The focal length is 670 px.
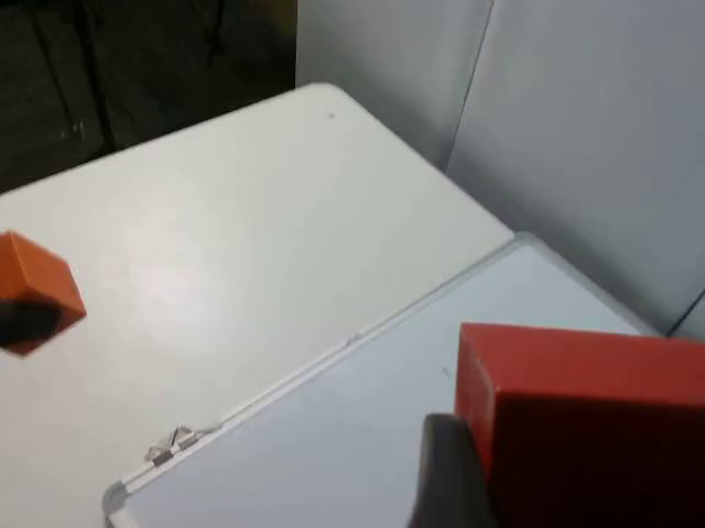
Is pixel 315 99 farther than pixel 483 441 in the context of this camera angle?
Yes

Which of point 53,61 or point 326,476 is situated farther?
point 53,61

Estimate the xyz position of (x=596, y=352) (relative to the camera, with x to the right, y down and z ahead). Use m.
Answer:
(0.046, 0.013, 0.126)

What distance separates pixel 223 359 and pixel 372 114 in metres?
0.547

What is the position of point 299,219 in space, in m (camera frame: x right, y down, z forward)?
(-0.066, -0.081, 0.850)

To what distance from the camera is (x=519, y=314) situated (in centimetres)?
77.7

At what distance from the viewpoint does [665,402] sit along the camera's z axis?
0.099 meters

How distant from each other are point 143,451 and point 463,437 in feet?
1.941

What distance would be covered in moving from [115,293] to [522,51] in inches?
21.48

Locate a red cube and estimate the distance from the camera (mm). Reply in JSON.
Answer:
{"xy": [584, 424], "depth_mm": 99}

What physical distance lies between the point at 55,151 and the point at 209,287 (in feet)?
4.568

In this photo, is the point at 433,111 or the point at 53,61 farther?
the point at 53,61

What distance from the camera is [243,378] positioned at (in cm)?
69.9

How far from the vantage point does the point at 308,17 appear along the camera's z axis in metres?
1.120

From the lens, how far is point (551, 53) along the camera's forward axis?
29.96 inches

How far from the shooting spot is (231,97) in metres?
2.137

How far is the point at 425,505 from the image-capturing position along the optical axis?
3.33 inches

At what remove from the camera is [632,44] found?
0.674 m
